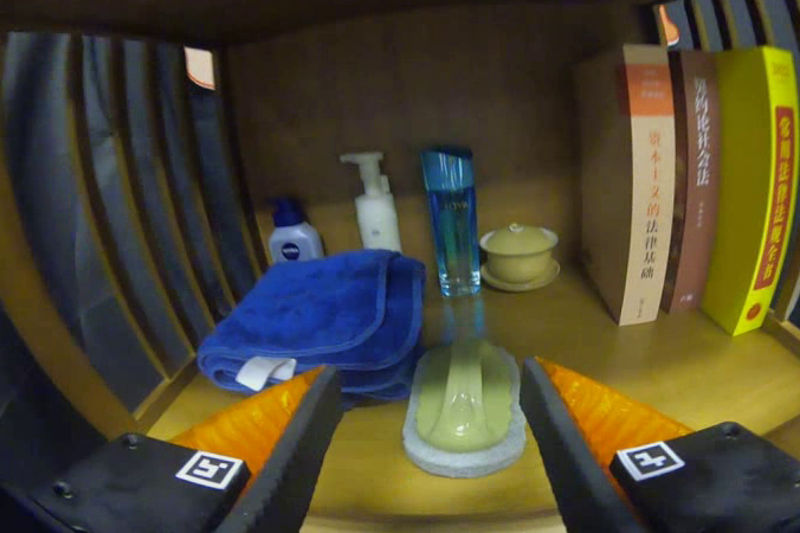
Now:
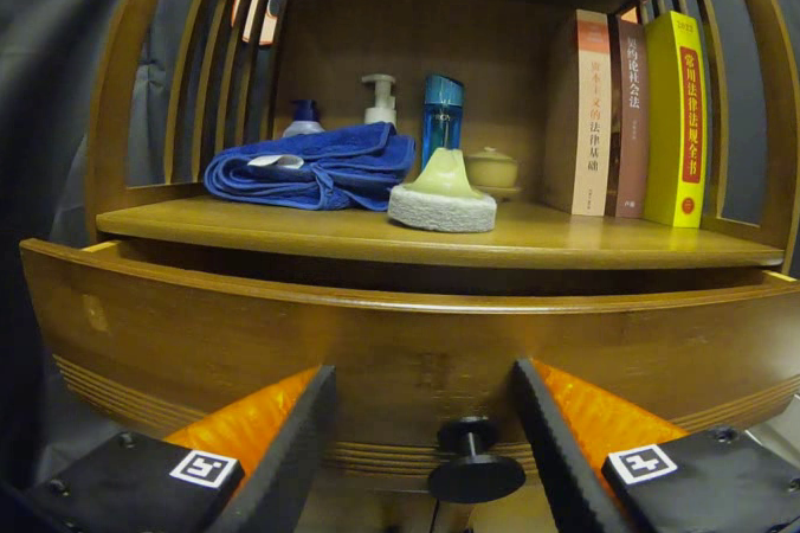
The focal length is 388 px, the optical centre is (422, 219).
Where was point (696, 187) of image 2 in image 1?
[768, 290]
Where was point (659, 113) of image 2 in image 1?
[734, 193]
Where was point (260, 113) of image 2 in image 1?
[233, 216]
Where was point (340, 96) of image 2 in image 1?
[319, 170]
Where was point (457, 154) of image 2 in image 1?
[476, 395]
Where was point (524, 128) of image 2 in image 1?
[553, 180]
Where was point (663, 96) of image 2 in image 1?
[740, 172]
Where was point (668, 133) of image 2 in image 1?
[743, 226]
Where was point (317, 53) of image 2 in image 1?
[278, 125]
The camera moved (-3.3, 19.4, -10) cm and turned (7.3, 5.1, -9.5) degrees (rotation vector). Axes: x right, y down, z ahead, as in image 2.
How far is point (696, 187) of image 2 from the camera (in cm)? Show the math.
Match in image 1: (768, 290)
Lens distortion: too large to triangulate
Estimated depth ≈ 34.3 cm
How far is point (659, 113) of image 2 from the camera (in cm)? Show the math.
Match in image 1: (734, 193)
Lens distortion: too large to triangulate
Estimated depth ≈ 37.5 cm
